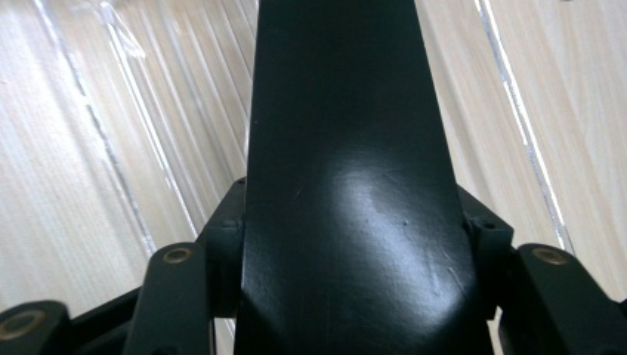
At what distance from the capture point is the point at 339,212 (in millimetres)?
74

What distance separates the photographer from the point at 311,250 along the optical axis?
0.070 m

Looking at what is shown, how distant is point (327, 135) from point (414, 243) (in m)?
0.033

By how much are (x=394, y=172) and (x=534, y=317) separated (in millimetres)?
39

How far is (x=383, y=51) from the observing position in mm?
91

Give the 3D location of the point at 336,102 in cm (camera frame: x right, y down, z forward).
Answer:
(0.6, -2.0, 8.5)

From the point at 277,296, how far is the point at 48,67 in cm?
18.1

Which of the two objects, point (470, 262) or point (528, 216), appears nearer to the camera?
point (470, 262)

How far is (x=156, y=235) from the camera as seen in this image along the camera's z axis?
0.568 feet

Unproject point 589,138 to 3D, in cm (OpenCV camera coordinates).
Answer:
(20.6, -2.9, 23.7)

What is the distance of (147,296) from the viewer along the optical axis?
57 millimetres

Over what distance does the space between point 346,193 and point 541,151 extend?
0.219 metres

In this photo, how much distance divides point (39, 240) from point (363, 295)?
176mm

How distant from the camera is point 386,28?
9.4 centimetres

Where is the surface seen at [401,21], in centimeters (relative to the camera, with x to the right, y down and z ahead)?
(2.6, -4.6, 9.5)

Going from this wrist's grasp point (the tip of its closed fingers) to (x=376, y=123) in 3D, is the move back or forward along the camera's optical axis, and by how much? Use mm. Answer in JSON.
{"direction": "back", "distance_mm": 30}

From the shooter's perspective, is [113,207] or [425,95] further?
[113,207]

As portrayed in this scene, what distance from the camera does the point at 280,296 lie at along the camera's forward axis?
67 mm

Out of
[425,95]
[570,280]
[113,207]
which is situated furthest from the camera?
[113,207]

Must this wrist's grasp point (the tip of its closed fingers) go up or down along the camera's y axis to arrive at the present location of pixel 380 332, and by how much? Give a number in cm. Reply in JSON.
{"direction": "down", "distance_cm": 2.4}

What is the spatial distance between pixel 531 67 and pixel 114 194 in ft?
0.928

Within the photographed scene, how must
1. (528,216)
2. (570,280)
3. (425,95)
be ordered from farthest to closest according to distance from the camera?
(528,216)
(425,95)
(570,280)

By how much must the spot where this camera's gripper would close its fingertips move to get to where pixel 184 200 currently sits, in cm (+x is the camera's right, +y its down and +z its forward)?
(-8.0, 0.6, 6.4)

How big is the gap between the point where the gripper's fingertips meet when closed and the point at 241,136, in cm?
9.2

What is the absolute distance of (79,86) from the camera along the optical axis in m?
0.167

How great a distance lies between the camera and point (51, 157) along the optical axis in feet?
0.536
